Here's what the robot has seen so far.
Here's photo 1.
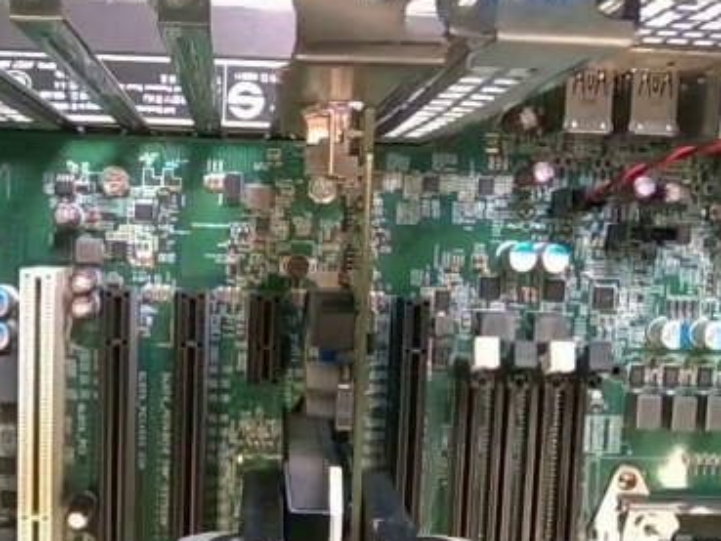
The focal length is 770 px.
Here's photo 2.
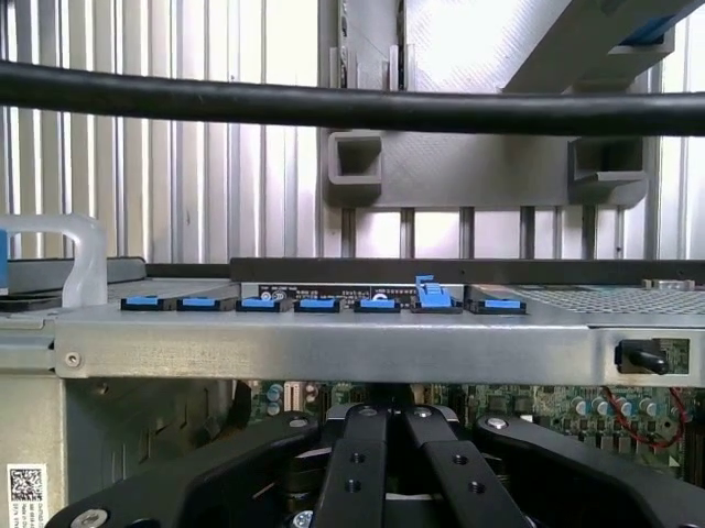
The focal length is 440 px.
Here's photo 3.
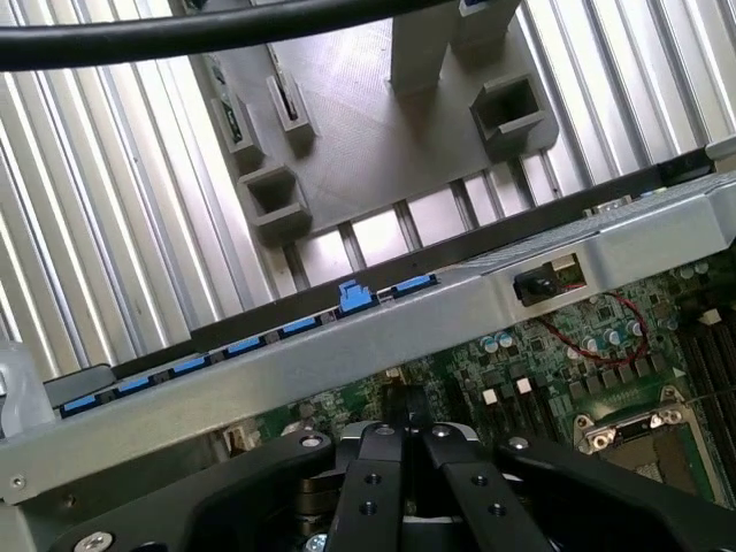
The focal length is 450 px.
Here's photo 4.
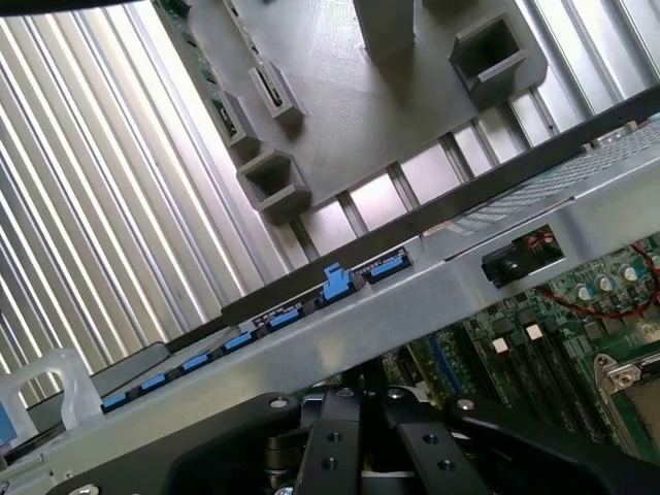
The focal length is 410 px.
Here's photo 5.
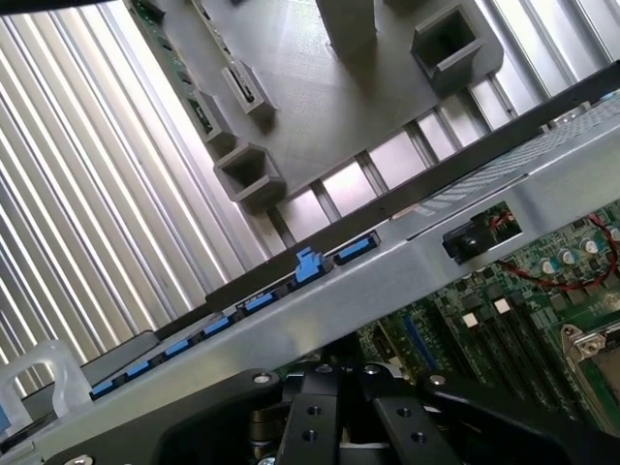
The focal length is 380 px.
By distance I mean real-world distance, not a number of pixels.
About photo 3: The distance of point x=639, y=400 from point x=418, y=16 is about 10 in.
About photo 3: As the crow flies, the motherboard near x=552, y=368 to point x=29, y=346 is 14 in.
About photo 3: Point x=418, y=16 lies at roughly 8 in from the camera.
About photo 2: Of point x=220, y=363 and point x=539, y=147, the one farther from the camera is point x=539, y=147.
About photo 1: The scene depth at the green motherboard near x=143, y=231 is 8 in.
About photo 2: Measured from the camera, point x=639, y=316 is 5 in away.
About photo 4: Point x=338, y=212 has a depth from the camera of 11 in.
